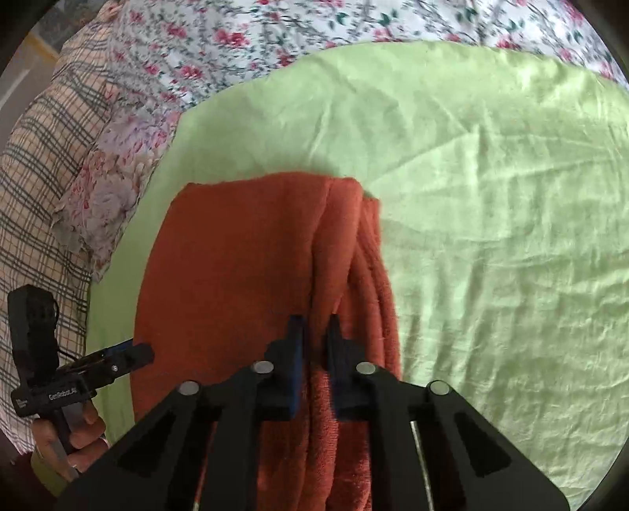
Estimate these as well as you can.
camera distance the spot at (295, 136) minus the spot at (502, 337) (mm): 116
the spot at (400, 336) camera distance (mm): 143
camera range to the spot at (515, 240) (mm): 119
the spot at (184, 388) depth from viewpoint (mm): 65
